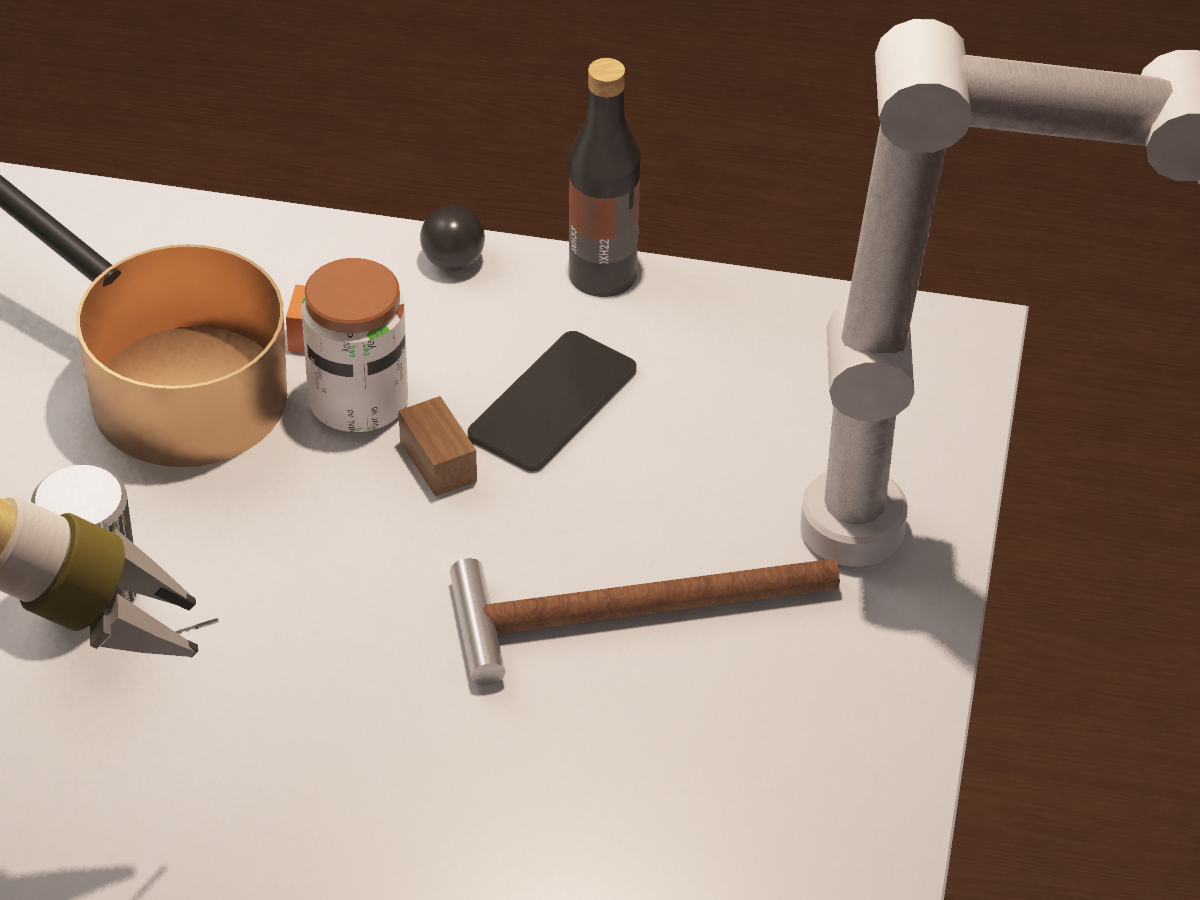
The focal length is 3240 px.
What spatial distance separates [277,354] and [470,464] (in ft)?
0.600

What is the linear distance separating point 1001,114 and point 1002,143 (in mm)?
2128

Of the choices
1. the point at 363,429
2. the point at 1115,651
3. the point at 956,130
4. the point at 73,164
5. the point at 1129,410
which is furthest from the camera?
the point at 73,164

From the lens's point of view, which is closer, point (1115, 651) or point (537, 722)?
point (537, 722)

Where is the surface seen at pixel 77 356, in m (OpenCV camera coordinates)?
(-0.445, -0.080, 2.761)

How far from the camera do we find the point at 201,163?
4.341 meters

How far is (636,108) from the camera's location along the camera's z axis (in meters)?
4.430

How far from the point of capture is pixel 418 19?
4.556 meters

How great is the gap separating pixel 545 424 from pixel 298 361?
226 mm

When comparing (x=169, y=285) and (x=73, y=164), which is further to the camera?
(x=73, y=164)

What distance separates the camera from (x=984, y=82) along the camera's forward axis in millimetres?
2277

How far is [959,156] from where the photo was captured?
14.341 ft

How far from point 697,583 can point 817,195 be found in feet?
5.975

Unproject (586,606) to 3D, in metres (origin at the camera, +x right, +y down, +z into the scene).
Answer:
(-0.011, 0.123, 2.546)

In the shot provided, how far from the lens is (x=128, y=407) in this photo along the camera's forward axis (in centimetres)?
263.4

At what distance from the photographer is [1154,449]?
4.001m

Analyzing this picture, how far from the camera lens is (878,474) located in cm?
255.6
